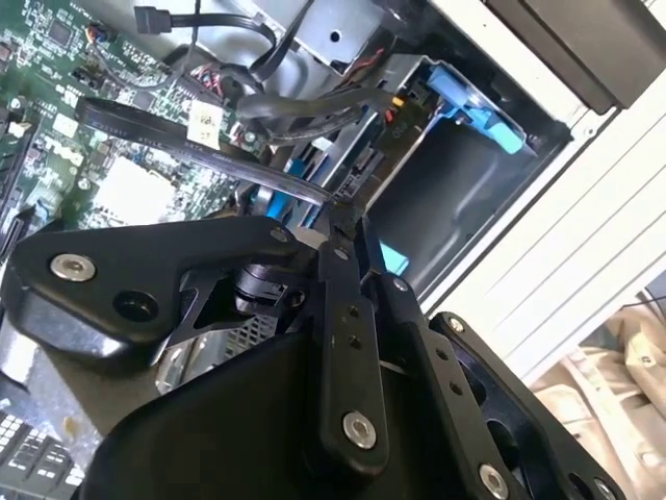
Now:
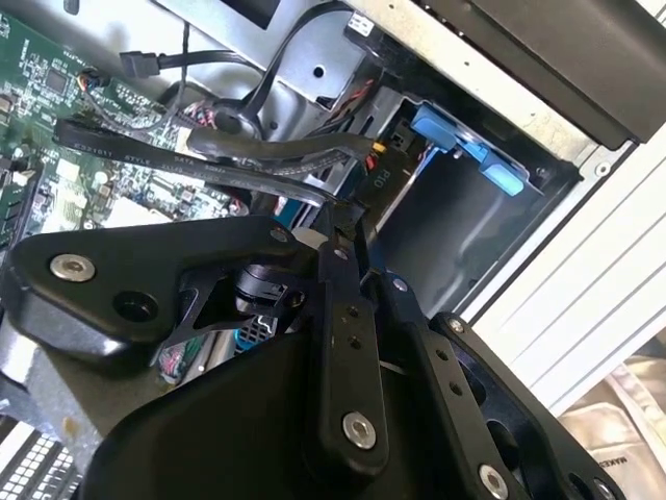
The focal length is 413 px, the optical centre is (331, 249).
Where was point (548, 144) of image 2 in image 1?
[547, 105]
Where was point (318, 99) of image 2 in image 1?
[332, 63]
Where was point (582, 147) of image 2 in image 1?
[575, 110]
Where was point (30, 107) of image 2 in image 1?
[30, 58]
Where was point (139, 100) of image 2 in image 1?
[145, 59]
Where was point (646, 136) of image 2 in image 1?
[629, 103]
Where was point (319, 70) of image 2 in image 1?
[336, 35]
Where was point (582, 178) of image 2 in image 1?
[572, 139]
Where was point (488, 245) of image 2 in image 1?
[483, 204]
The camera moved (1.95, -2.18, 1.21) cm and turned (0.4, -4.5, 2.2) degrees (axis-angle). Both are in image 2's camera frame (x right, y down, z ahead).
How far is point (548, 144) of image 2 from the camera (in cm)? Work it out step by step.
Same point in image 1: (547, 105)
Lens distortion: small
Without the rotation = (547, 105) rotated by (-0.4, 4.5, -2.2) degrees = (584, 93)
Parallax in y = 93 - 144 = -51 px
Pixels from centre = 93 - 249 = -156 px
Depth = (focal length * move down - pixels from centre * move ahead) / parallax = (413 * (-2.18) - (-156) * 1.21) / (-51) = (-900.34 - (-188.76)) / (-51) = -711.58 / (-51) = 14.0 cm
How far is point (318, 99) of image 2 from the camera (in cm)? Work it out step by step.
Same point in image 1: (332, 63)
Lens distortion: small
Without the rotation = (332, 63) rotated by (-0.4, 4.5, -2.2) degrees = (357, 65)
Parallax in x = 357 - 318 = 39 px
Pixels from centre = 357 - 331 = 26 px
Depth = (focal length * move right - pixels from centre * move ahead) / parallax = (413 * 1.95 - 26 * 1.21) / 39 = (805.35 - 31.46) / 39 = 773.89 / 39 = 19.8 cm
